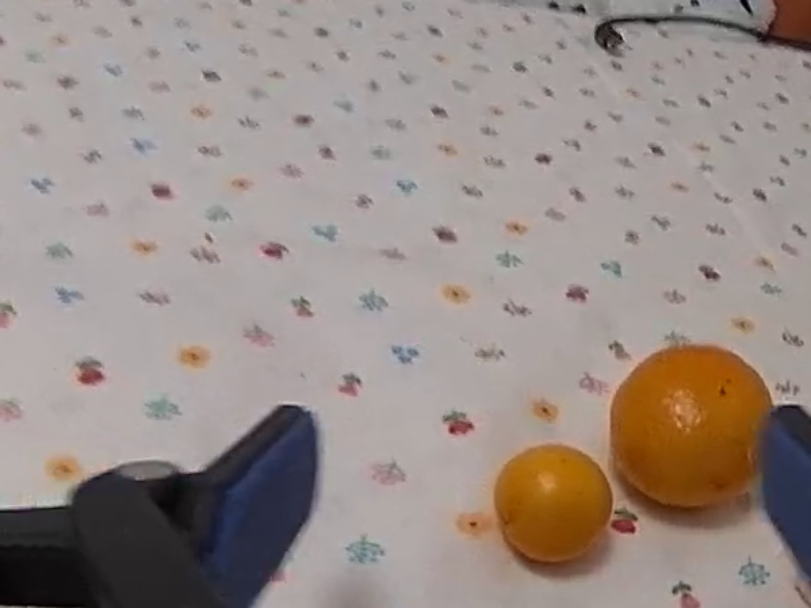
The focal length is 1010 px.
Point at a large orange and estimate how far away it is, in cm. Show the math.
Position in the image: (692, 408)
Edges: (666, 503), (706, 346)
Size in the image = sqrt((706 - 666)^2 + (503 - 346)^2) = 162 px
True size: about 3.7 cm
Depth = focal length * true size / size in the image = 1010 * 3.7 / 162 = 23.1 cm
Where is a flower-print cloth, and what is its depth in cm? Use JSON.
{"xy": [98, 213], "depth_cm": 27.2}
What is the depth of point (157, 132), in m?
0.321
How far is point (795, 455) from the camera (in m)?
0.125
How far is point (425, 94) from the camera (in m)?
0.398
